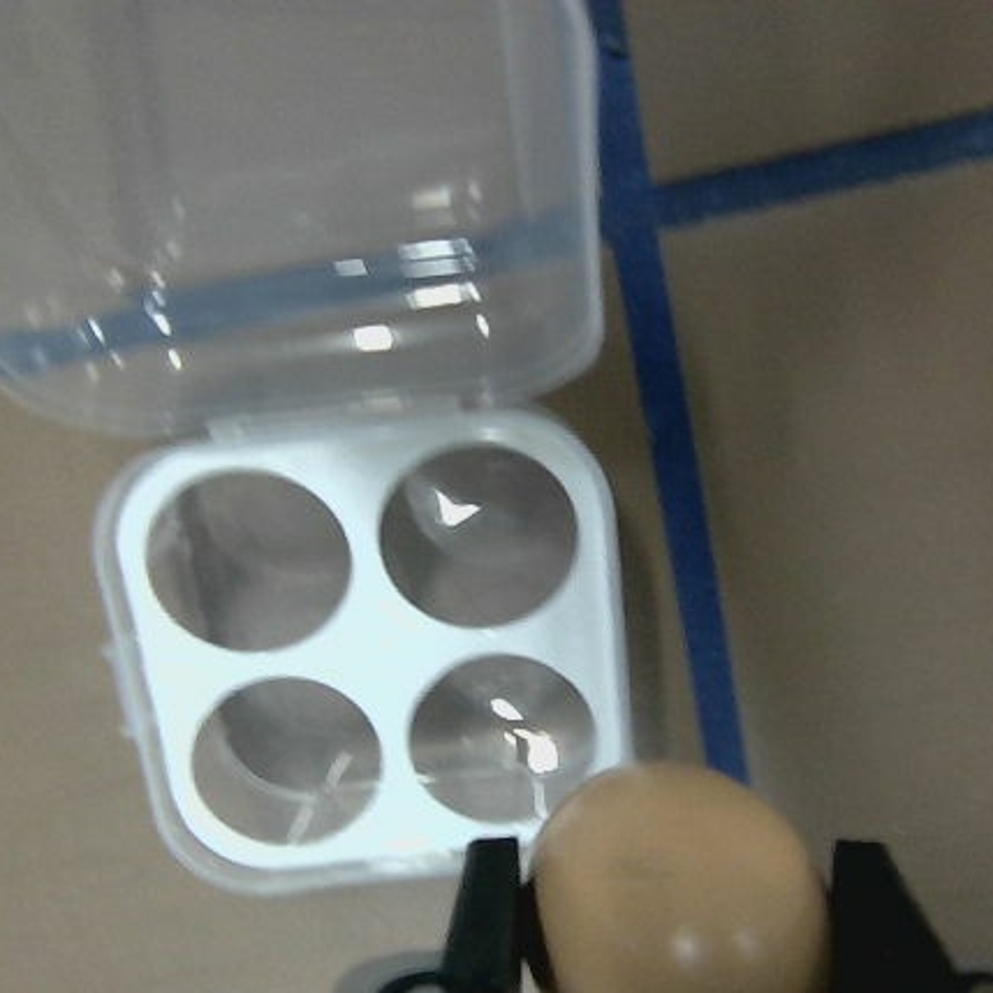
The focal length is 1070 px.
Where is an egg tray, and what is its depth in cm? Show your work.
Location: (366, 612)
Opposite edges: (118, 678), (622, 618)
Apparent size = √((622 − 118)² + (678 − 618)²) = 508 px
True size ≈ 10.3 cm
Distance = focal length × true size / apparent size = 1070 × 10.3 / 508 = 21.7 cm
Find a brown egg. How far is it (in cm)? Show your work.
Location: (686, 973)
Opposite edges: (543, 940), (827, 925)
Apparent size = √((827 − 543)² + (940 − 925)²) = 284 px
True size ≈ 3.7 cm
Distance = focal length × true size / apparent size = 1070 × 3.7 / 284 = 13.9 cm
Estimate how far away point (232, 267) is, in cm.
22.4
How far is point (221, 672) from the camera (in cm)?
22.2
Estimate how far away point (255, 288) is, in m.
0.226
